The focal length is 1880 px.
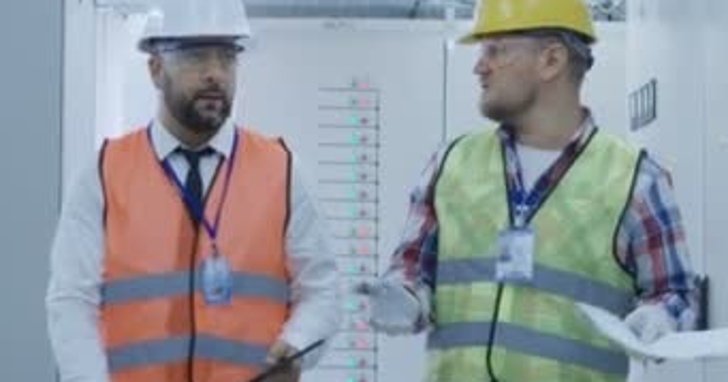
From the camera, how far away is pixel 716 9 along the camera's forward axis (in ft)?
15.7

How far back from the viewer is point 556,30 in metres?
3.45

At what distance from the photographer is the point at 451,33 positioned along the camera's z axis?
720cm

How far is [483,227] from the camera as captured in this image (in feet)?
11.0

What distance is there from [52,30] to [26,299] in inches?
31.7

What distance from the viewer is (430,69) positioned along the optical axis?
7156mm

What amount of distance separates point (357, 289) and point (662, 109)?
255 centimetres

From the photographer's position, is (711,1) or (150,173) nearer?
(150,173)

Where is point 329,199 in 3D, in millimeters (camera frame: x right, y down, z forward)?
(-127, 32, 7070)

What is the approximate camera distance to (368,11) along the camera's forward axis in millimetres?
9872

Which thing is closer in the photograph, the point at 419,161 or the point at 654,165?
the point at 654,165

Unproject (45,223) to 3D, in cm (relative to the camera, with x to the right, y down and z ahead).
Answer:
(-95, 10, 569)

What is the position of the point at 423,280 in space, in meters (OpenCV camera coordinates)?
(0.11, 0.16, 3.45)

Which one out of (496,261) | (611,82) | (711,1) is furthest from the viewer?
(611,82)

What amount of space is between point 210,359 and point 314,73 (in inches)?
149

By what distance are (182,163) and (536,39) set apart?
0.71 m

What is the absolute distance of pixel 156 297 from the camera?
347cm

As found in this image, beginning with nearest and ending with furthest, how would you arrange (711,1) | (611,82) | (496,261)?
1. (496,261)
2. (711,1)
3. (611,82)

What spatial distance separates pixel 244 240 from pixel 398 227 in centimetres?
356

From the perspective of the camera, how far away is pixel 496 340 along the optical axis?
3.29m

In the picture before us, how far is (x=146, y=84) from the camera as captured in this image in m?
7.21

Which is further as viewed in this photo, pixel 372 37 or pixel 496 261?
pixel 372 37

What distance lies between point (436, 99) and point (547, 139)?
147 inches
